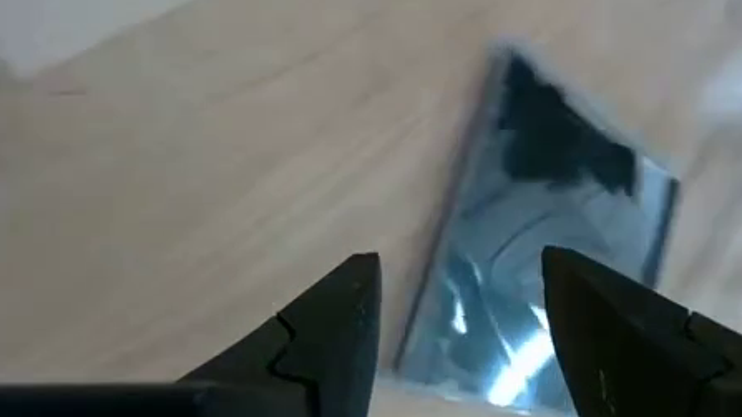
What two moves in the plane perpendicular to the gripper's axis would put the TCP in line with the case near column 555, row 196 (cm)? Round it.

You'd move 5 cm to the right and 3 cm down.

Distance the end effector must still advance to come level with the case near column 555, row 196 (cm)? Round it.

Estimated 10 cm.

